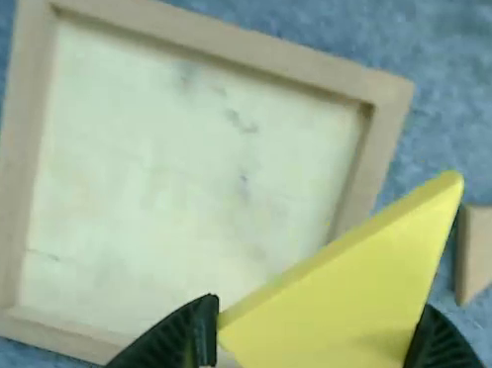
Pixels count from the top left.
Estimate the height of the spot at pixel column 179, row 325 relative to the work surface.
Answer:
2.1 in
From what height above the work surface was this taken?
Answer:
5.9 in
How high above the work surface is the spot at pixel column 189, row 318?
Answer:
2.0 in
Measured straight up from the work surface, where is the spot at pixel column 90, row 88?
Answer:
0.0 in
